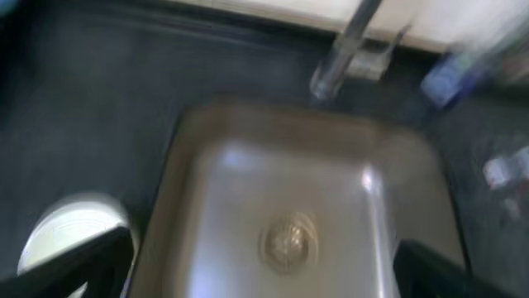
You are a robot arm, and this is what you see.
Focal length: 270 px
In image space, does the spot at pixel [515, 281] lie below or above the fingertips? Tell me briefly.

The spot at pixel [515, 281] appears below the fingertips in the picture.

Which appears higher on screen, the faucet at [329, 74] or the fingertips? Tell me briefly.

The faucet at [329, 74] is higher in the image.

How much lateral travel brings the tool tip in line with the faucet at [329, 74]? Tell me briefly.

Close to 9.4 centimetres right.

